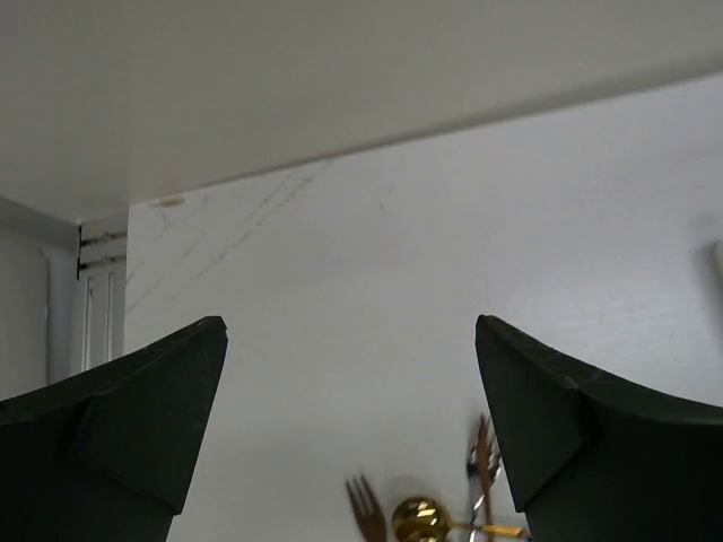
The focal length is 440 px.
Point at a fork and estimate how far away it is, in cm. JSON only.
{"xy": [364, 504], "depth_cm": 37.2}
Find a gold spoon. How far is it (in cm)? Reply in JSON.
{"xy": [419, 519], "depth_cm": 33.6}
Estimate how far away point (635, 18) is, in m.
0.33
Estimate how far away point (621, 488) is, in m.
0.06
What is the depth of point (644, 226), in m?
0.37
